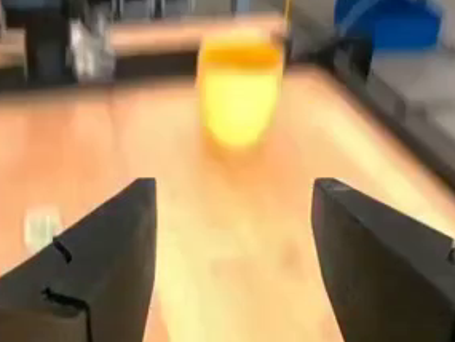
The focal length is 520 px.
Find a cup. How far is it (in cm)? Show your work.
Pixel: (238, 56)
Opposite edges: (234, 148), (243, 33)
Apparent size = √((243 - 234)² + (148 - 33)²) = 115 px
Actual size ≈ 12.0 cm
Depth = focal length · actual size / apparent size = 520 · 12.0 / 115 = 54.3 cm
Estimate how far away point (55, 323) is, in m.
0.048
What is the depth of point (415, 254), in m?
0.071
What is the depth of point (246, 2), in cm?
278.6
